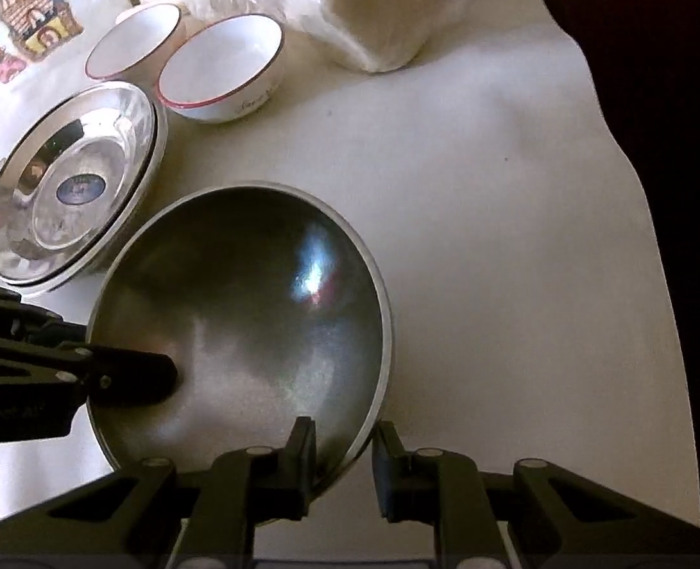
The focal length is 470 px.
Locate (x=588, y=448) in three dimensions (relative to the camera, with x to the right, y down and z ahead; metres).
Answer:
(0.104, 0.070, 0.179)

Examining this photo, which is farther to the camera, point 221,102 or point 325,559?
point 221,102

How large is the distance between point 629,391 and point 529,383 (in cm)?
4.9

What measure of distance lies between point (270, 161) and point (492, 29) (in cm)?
17.6

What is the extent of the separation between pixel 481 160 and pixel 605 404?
139 mm

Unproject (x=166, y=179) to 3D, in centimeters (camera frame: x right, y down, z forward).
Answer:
(-11.9, -6.9, 29.0)

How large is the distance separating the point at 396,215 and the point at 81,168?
0.238m

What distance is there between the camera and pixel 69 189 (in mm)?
302

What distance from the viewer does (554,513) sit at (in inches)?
2.57

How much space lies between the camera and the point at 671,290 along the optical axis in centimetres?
23.7

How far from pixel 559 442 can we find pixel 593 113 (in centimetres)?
18.5

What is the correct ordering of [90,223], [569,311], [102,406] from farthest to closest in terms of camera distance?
[90,223] → [569,311] → [102,406]

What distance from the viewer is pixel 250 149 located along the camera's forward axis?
0.283 m

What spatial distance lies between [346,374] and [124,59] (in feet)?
1.097

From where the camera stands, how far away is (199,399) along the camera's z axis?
174 millimetres

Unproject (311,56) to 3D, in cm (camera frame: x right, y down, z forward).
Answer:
(-2.6, -16.0, 30.6)

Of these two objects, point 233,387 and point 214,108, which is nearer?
point 233,387

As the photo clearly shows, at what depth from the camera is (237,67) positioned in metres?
0.291

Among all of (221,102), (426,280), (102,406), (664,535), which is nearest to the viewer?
(664,535)

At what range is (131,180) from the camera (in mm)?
259

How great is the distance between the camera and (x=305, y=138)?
276 millimetres

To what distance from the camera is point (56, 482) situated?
22.5 cm

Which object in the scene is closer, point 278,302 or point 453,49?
point 278,302
